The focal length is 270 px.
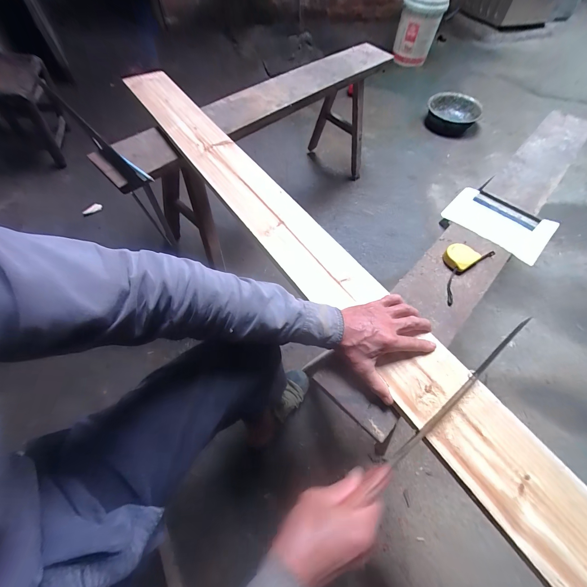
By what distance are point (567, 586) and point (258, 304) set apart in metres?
0.47

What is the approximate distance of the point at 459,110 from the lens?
1.75 metres

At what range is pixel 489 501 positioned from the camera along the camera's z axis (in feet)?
1.08

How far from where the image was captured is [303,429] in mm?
799

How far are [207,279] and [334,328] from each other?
18.4 centimetres

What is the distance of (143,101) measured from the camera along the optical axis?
750mm

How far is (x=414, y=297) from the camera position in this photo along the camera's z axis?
0.50m

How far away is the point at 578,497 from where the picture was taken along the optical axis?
33.3 centimetres

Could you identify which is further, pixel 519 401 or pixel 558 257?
pixel 558 257

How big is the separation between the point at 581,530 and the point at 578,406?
0.72m

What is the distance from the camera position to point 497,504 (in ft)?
1.08

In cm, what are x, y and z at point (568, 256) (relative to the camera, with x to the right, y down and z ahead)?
(118.9, -16.0, 115.5)

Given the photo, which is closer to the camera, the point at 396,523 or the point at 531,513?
the point at 531,513

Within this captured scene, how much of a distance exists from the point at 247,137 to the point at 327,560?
0.94m

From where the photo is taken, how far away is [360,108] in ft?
3.98

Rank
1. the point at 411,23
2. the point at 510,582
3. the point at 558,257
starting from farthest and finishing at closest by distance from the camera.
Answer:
the point at 411,23 → the point at 558,257 → the point at 510,582

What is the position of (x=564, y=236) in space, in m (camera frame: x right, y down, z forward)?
(1.245, -0.263, 1.227)

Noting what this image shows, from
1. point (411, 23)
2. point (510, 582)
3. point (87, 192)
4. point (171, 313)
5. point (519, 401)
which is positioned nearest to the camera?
point (171, 313)

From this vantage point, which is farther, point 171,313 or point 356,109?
point 356,109

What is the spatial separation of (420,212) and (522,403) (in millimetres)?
870

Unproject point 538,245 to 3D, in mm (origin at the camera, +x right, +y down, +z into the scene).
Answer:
(534, -104, 581)

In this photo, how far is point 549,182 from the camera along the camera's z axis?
2.267 ft

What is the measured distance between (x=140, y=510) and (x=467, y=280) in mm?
646
